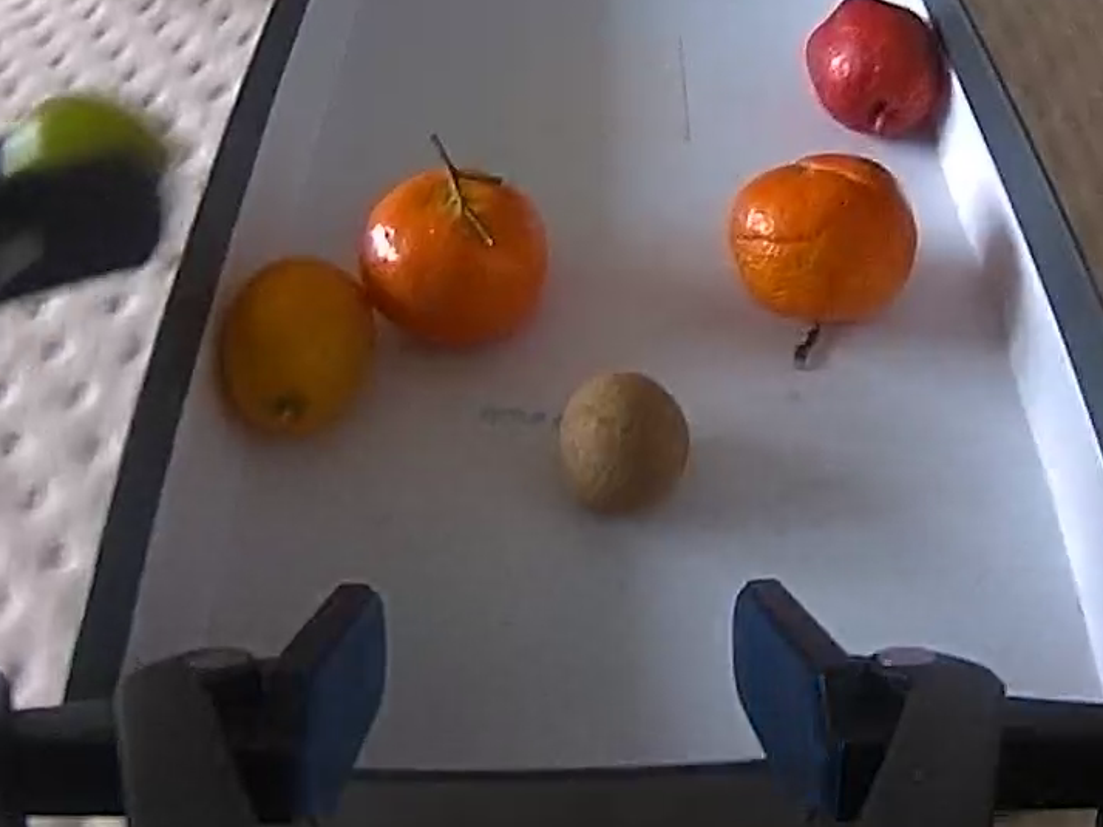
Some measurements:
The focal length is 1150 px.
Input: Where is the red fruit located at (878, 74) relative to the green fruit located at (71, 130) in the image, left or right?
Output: right
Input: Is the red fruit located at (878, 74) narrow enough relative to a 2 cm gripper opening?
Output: no
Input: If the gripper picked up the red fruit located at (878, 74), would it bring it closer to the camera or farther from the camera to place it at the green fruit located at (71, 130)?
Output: closer
